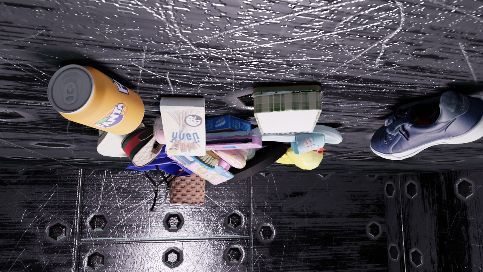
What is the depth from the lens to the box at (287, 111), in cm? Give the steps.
Edge pixels: (254, 108), (321, 109)
True size parallel to the image plane ≈ 12.8 cm
Size in pixels = √((321 − 254)² + (109 − 108)²) = 67 px
Focal length ≈ 350 px
Depth = focal length × true size ÷ size in pixels = 350 × 12.8 ÷ 67 = 66.9 cm
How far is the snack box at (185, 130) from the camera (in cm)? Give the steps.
Edge pixels: (182, 97), (182, 155)
True size parallel to the image plane ≈ 11.5 cm
Size in pixels = 155 − 97 = 58 px
Depth = focal length × true size ÷ size in pixels = 350 × 11.5 ÷ 58 = 69.4 cm
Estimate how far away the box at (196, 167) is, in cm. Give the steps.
Edge pixels: (168, 154), (217, 184)
True size parallel to the image plane ≈ 16.9 cm
Size in pixels = √((217 − 168)² + (184 − 154)²) = 57 px
Depth = focal length × true size ÷ size in pixels = 350 × 16.9 ÷ 57 = 103.8 cm
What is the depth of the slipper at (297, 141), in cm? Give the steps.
Edge pixels: (262, 141), (335, 129)
True size parallel to the image plane ≈ 19.3 cm
Size in pixels = √((335 − 262)² + (141 − 129)²) = 74 px
Depth = focal length × true size ÷ size in pixels = 350 × 19.3 ÷ 74 = 91.3 cm
